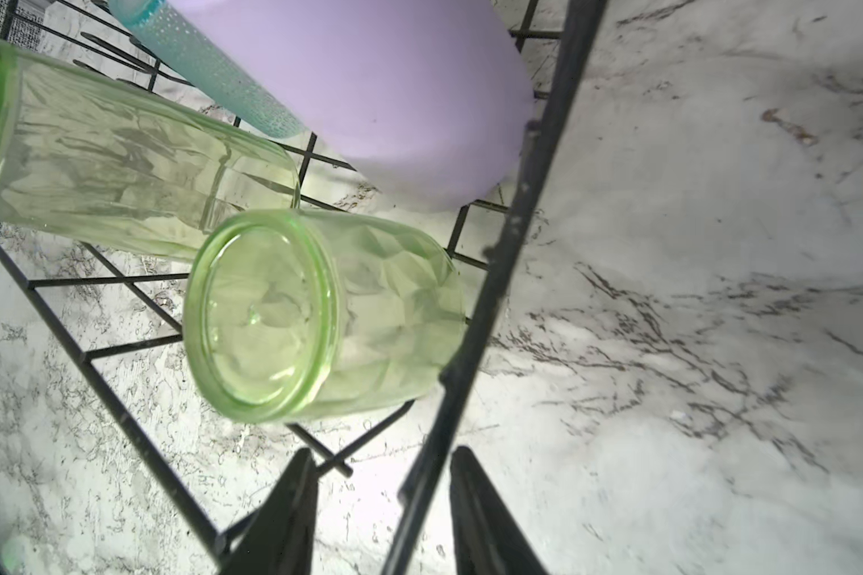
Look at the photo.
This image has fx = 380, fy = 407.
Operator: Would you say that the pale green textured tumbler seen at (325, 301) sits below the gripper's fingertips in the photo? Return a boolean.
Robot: false
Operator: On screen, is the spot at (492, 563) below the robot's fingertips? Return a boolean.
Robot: true
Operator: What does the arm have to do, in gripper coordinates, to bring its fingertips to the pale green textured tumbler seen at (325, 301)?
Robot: left by 1.4 cm, up by 2.9 cm, forward by 2.7 cm
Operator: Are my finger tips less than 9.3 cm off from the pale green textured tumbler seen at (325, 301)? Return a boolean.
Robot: true
